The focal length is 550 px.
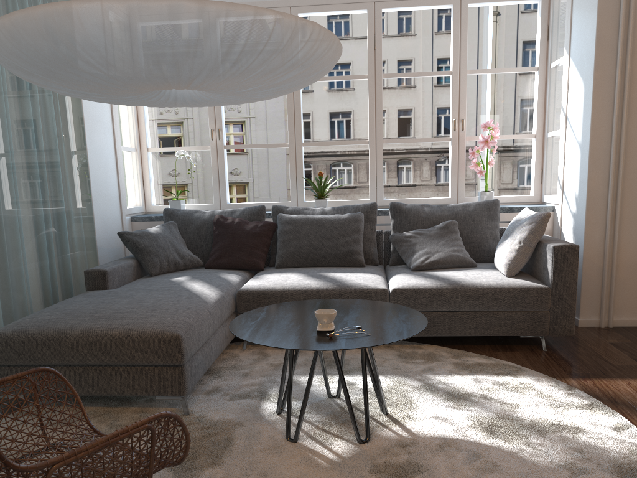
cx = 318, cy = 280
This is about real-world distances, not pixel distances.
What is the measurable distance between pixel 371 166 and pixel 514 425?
2869 millimetres

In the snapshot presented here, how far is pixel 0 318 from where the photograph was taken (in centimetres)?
299

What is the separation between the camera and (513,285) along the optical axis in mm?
3310

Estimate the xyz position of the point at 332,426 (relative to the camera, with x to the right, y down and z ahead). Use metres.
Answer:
(0.06, 0.64, 2.40)

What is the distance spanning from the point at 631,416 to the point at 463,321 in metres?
1.10

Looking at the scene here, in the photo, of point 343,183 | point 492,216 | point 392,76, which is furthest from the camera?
point 343,183

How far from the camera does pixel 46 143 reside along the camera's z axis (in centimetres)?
344

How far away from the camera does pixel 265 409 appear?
2588 millimetres

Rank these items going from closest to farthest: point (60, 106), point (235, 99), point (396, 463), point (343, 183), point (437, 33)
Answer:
point (396, 463), point (235, 99), point (60, 106), point (437, 33), point (343, 183)

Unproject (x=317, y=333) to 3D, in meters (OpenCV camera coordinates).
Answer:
(0.00, 0.21, 2.17)

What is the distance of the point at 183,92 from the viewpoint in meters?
2.55

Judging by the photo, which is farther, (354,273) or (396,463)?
(354,273)

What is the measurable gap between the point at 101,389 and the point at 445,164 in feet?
184

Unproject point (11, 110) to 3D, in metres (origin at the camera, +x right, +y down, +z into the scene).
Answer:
(-1.73, -0.96, 3.10)

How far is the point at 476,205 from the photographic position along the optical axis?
4.12 metres

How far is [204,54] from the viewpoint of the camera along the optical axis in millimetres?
1903

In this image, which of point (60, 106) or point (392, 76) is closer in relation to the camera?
point (60, 106)

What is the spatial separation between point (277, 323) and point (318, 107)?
195ft

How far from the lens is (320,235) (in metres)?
4.03

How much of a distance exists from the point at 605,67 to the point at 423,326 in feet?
8.17

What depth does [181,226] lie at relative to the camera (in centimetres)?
426

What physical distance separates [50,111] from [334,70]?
191 feet

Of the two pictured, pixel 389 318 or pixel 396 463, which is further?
pixel 389 318
